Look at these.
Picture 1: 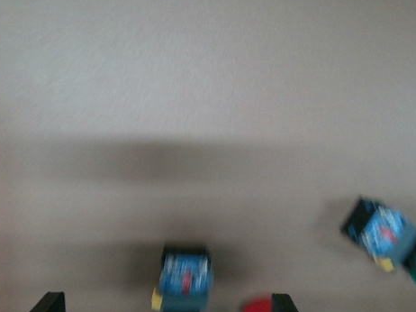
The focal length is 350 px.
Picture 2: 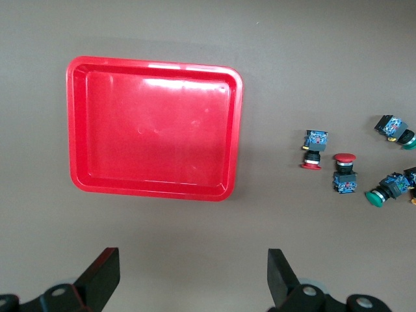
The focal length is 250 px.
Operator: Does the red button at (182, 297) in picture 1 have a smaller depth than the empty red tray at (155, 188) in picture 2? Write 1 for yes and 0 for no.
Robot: 1
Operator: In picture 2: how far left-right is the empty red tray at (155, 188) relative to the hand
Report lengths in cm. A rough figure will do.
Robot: left by 10
